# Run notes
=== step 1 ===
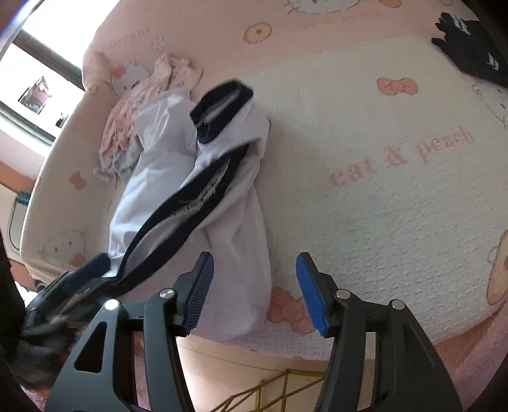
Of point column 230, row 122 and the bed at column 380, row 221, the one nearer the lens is the bed at column 380, row 221.
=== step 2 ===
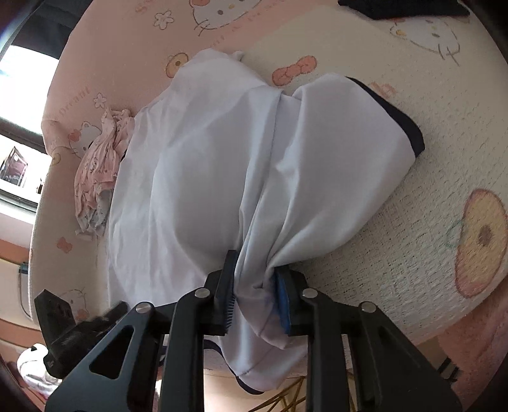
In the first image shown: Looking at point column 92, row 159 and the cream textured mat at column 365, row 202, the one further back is point column 92, row 159.
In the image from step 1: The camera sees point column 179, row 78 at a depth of 38.0 centimetres.
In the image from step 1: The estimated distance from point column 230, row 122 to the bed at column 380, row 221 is 15.2 centimetres.
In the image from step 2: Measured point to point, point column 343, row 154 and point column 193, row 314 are 10.2 centimetres apart.
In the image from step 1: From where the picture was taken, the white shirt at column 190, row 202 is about 14.0 centimetres away.
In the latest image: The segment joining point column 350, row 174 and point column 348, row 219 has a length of 2.3 centimetres.
